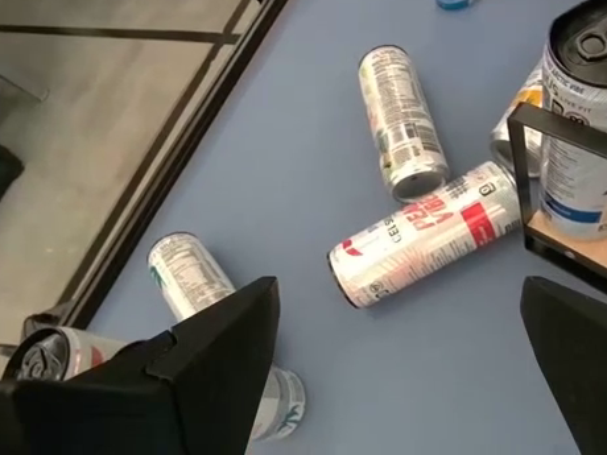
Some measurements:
Align with the red-and-white can at (426, 235): left or right? Format: JSON Answer: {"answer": "right"}
The silver can at (400, 123) relative to the end effector axis, up/down, as seen from the wrist camera in mm? Format: JSON Count up as positive. Answer: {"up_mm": 7}
Going 440 millimeters along the direction the fingers point: short of the red-and-white can at (426, 235) still? Format: JSON Answer: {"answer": false}
how far forward along the approach axis is the silver can at (400, 123) relative to the finger tips
Report lengths in mm. Format: JSON Answer: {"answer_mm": 283}
